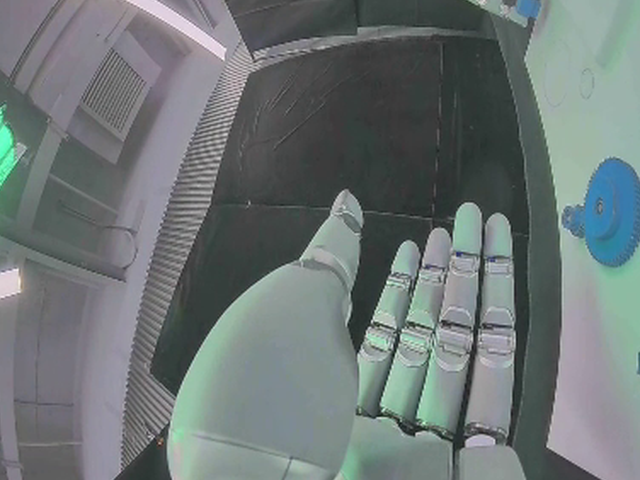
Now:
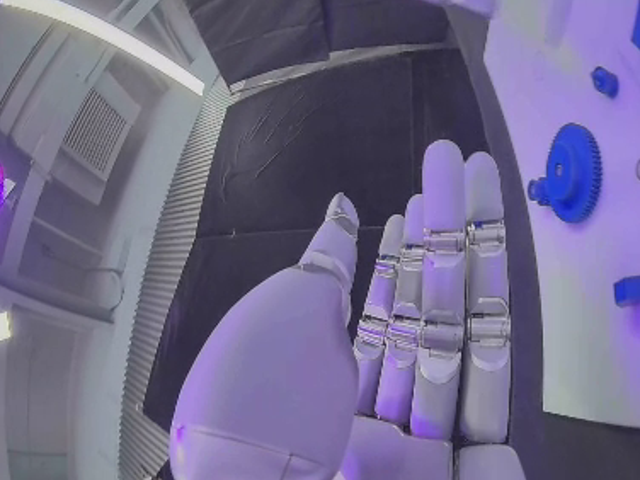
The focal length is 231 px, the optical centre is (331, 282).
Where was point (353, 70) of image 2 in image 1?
[381, 48]
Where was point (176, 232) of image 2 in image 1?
[191, 196]
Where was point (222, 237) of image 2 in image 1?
[237, 206]
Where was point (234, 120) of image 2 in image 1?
[255, 87]
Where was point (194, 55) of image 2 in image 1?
[218, 19]
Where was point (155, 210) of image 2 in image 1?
[172, 173]
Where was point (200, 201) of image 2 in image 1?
[216, 168]
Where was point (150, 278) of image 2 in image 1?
[163, 241]
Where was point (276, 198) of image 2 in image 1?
[294, 172]
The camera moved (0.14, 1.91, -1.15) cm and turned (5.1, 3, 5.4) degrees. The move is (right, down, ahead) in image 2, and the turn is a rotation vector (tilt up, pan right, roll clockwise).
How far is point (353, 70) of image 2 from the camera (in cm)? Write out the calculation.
In image 1: (381, 48)
Lens distortion: too large to triangulate
Estimated depth ≈ 93.9 cm
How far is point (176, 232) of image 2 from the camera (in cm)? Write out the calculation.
In image 1: (191, 196)
Lens distortion: too large to triangulate
Estimated depth ≈ 104.1 cm
